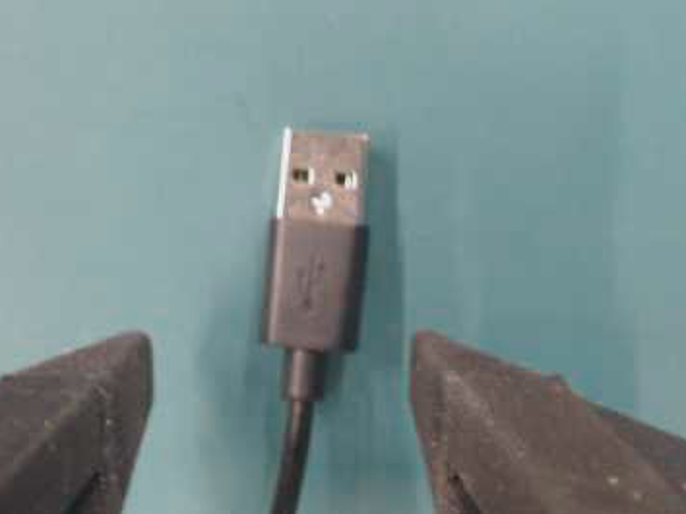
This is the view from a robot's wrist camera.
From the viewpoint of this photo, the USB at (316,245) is 0.158m away.
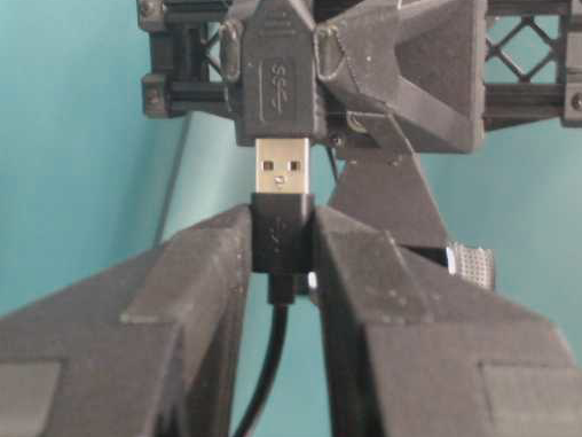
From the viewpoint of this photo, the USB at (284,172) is 0.149m away.
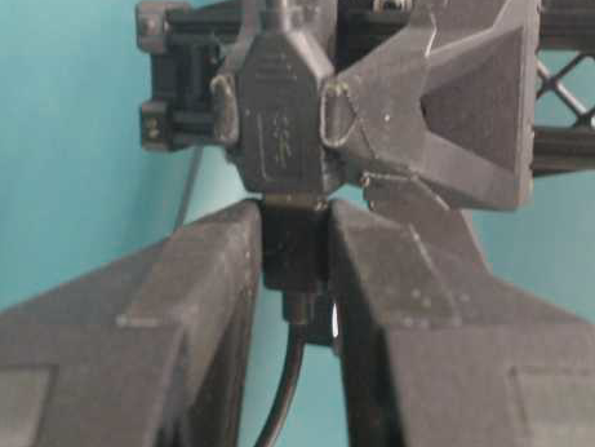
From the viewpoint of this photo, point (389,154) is 0.107m away.
